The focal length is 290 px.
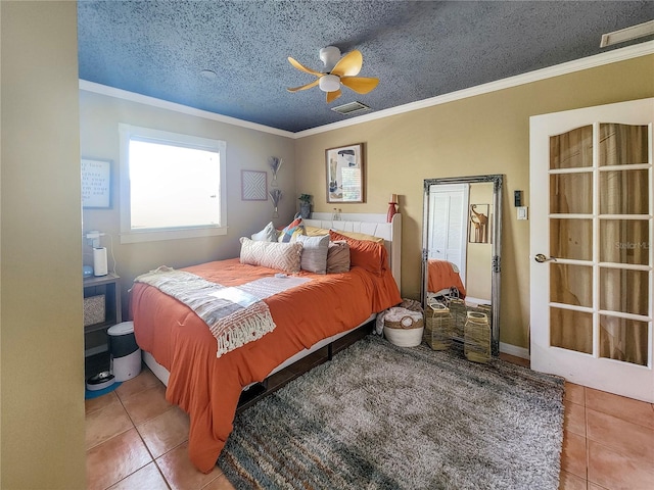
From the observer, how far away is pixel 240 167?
3854mm

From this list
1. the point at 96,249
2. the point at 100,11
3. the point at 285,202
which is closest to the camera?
the point at 100,11

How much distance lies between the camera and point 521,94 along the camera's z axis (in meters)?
2.61

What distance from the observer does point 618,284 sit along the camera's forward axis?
2.19m

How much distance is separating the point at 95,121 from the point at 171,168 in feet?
2.53

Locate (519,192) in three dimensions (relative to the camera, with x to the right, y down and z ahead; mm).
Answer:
(1738, -475, 2658)

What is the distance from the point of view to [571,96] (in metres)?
2.39

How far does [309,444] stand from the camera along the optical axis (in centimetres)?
171

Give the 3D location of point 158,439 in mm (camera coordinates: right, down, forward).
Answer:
(-1016, 1176, 1780)

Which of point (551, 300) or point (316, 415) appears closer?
point (316, 415)

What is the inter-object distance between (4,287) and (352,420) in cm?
183

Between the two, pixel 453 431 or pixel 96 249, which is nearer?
pixel 453 431

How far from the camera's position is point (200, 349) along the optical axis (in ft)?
5.53

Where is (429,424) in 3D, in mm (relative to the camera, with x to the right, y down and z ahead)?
(646, 1129, 1854)

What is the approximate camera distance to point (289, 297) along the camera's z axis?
215cm

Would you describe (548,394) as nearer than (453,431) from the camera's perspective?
No

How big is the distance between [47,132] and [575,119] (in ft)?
10.0

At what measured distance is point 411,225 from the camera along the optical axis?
341 centimetres

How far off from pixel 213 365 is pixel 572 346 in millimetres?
2705

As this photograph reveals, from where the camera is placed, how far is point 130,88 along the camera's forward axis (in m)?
2.79

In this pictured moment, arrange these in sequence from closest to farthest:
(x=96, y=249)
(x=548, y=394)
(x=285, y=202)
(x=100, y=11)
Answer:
(x=100, y=11) → (x=548, y=394) → (x=96, y=249) → (x=285, y=202)

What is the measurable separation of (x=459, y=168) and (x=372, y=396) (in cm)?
230

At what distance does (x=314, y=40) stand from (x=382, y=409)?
8.44 ft
